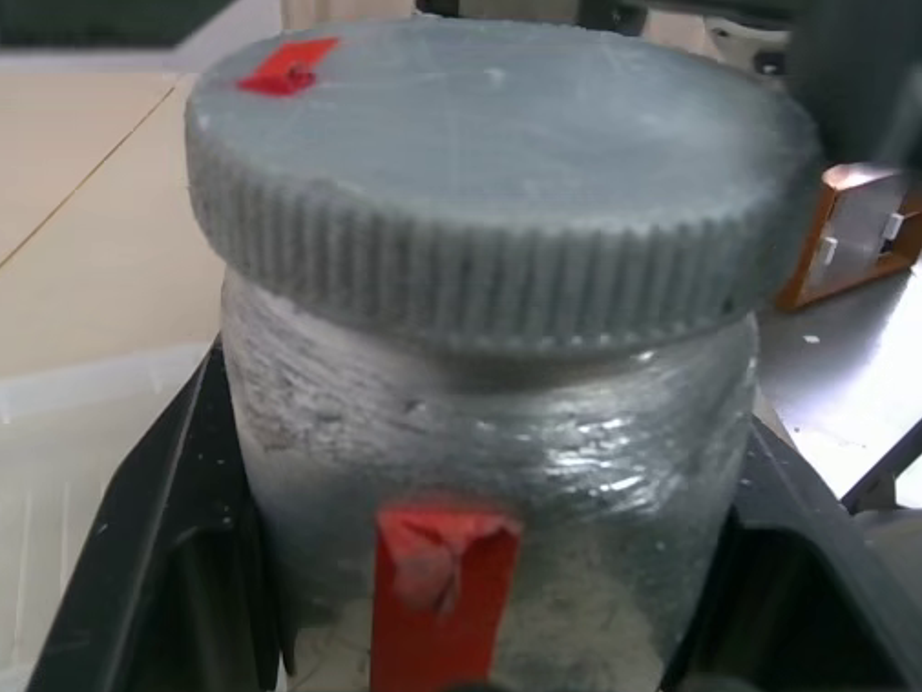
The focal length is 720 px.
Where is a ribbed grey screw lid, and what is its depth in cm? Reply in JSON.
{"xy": [373, 221], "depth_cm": 5.2}
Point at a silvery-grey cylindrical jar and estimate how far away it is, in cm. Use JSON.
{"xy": [502, 240], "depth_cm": 5.2}
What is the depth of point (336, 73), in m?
0.06
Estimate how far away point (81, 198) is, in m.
0.49
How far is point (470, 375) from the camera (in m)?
0.05
